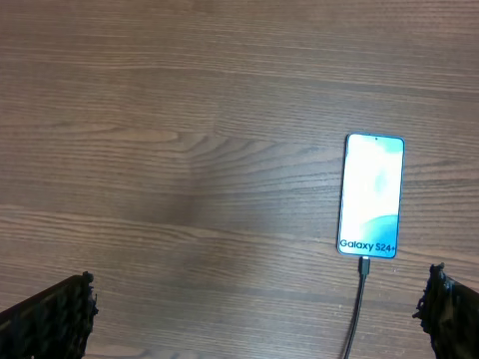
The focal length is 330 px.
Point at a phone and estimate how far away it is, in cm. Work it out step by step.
Location: (374, 151)
Endpoints: (366, 255), (376, 135)
Size in the image = sqrt((376 - 366)^2 + (255 - 135)^2) = 120 px
Physical size ≈ 15.6 cm
Depth = focal length * physical size / size in the image = 330 * 15.6 / 120 = 42.9 cm
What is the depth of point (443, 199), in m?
0.424
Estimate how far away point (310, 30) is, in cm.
44.4
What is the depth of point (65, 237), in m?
0.426
